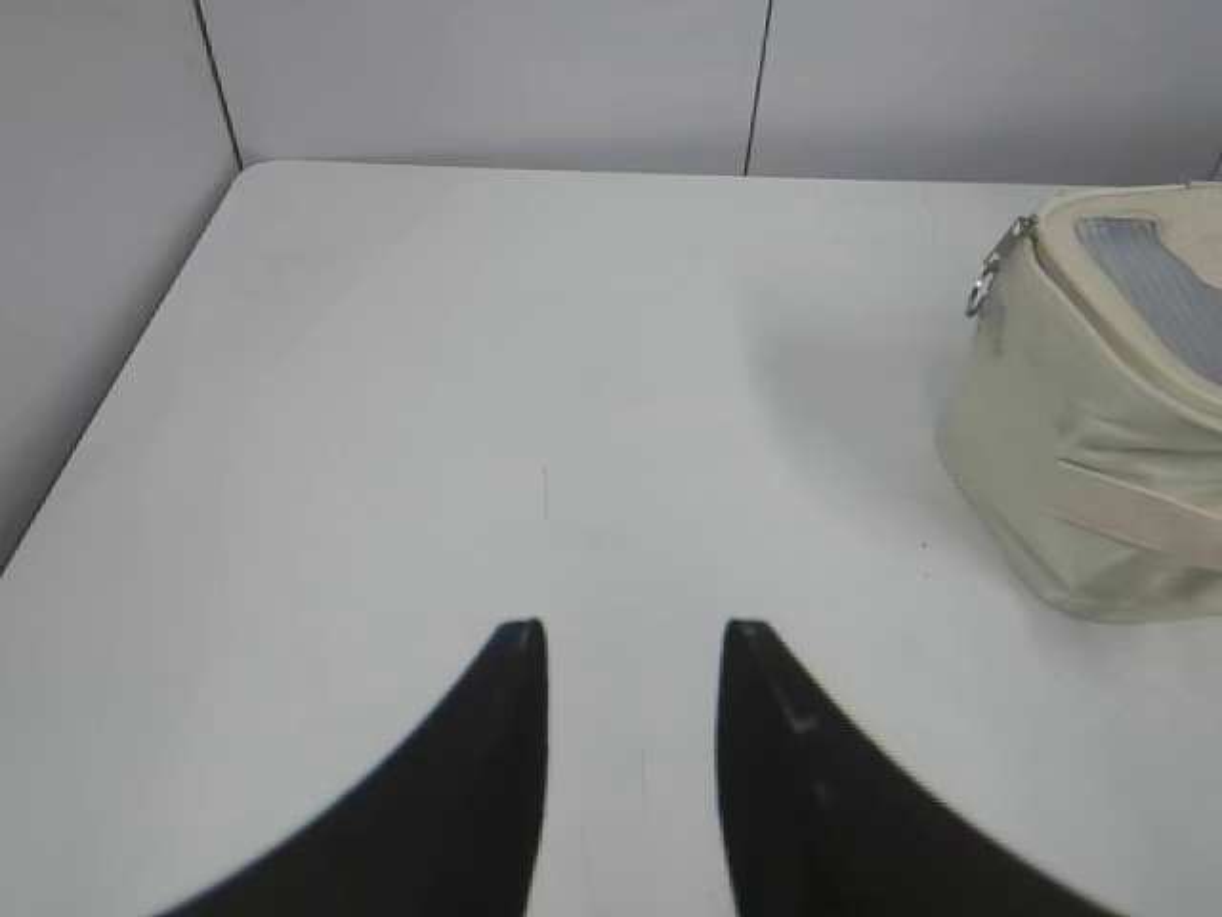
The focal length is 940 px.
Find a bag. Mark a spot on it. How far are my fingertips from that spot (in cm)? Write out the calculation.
Where the fingertips would meet: at (632, 705), depth ≈ 12.0 cm
Bag: at (1087, 423), depth ≈ 38.1 cm
Ahead = object depth - fingertip depth = 38.1 - 12.0 = 26.1 cm
Right of the fingertips ≈ 18.9 cm
Down from the fingertips ≈ -3.7 cm
Total distance = √(ahead² + right² + down²) = √(26.1² + 18.9² + (-3.7)²) = 32.4 cm
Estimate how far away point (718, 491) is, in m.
0.49
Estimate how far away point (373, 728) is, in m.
0.39
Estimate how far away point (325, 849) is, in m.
0.07
